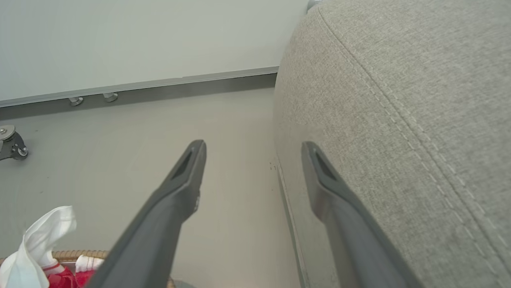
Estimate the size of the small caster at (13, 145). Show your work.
Actual size ≈ 5.8 cm
Edges: (13, 133), (13, 158)
Size in the image = 158 − 133 = 25 px
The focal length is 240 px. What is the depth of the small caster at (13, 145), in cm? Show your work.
Distance from the camera = focal length × actual size ÷ size in the image = 240 × 5.8 ÷ 25 = 55.7 cm
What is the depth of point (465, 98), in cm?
12.1
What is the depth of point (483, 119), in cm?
11.2
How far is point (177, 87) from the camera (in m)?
0.708
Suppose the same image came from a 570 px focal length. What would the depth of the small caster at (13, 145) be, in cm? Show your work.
Distance from the camera = focal length × actual size ÷ size in the image = 570 × 5.8 ÷ 25 = 132.2 cm
